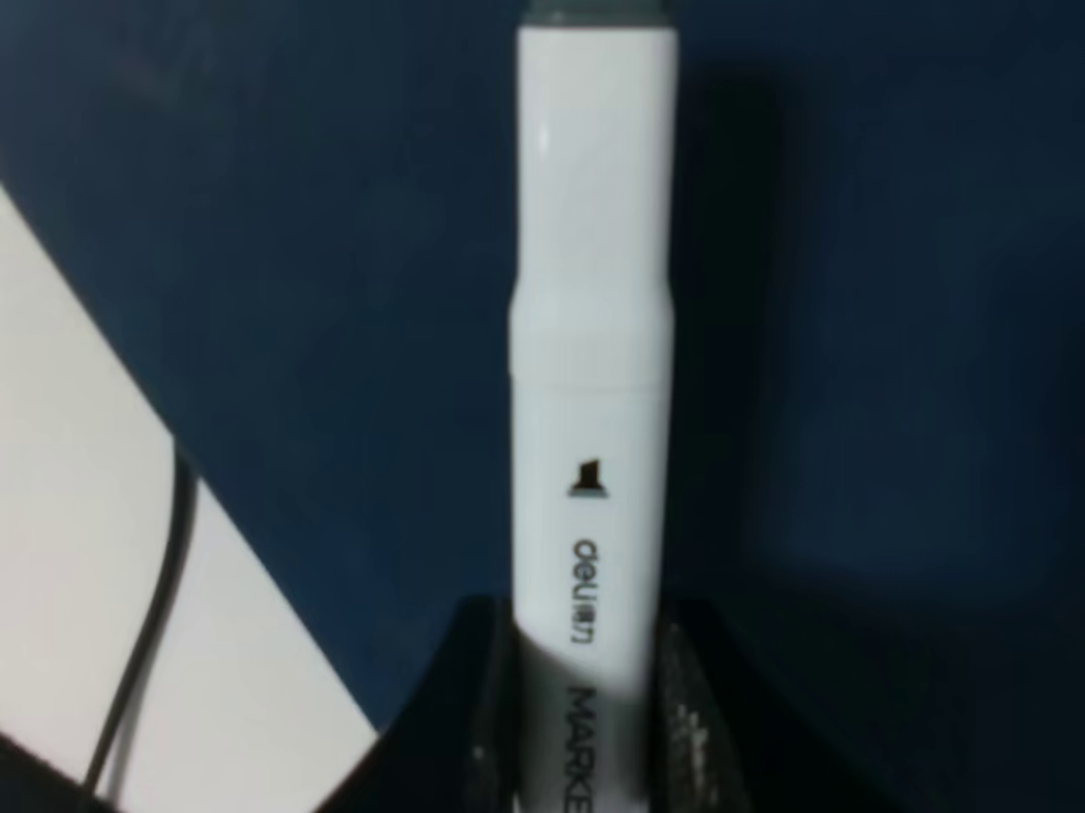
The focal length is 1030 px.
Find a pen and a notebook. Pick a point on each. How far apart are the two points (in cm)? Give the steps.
Pen: at (595, 392), depth ≈ 9.3 cm
Notebook: at (882, 339), depth ≈ 13.1 cm
Offset across the image ≈ 3.8 cm
Depth offset = 13.1 - 9.3 = 3.8 cm
Distance = sqrt(offset across the image^2 + depth offset^2) = sqrt(3.8^2 + 3.8^2) = 5.4 cm
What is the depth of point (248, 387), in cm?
14.0
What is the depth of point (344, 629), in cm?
15.2
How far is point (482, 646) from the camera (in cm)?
9.9
